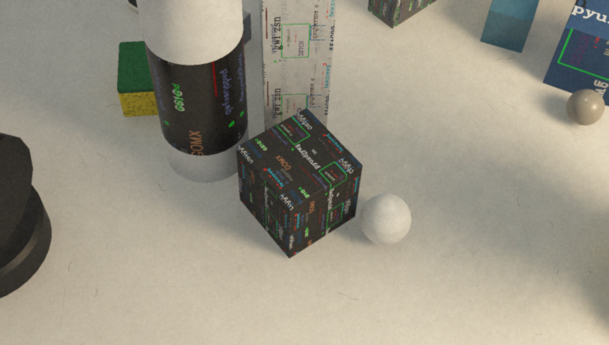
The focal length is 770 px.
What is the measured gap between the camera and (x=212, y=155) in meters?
0.657

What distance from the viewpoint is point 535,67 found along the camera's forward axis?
2.565 feet

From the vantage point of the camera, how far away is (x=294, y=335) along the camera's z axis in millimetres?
605

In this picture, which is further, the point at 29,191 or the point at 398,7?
the point at 398,7

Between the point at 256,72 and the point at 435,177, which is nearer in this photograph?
the point at 435,177

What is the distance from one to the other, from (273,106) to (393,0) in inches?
7.89

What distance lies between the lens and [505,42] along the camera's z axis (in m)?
0.788

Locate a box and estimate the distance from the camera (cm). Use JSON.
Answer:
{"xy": [298, 181], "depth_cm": 59.7}

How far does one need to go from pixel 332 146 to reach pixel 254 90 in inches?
6.43

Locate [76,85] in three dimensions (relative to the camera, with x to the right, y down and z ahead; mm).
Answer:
(-222, -85, 751)

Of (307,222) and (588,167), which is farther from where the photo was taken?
(588,167)

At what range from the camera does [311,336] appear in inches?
23.81

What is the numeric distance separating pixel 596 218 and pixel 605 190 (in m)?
0.034

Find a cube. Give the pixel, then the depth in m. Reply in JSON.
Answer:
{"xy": [509, 23], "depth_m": 0.769}

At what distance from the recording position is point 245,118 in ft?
2.171

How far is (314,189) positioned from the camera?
0.593 meters

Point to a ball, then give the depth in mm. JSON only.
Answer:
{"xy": [385, 218], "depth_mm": 623}

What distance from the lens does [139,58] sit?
72.0 centimetres

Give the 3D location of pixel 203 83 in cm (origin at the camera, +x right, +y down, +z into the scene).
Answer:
(-7.6, -6.7, 58.4)

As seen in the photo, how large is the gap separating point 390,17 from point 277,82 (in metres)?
0.211
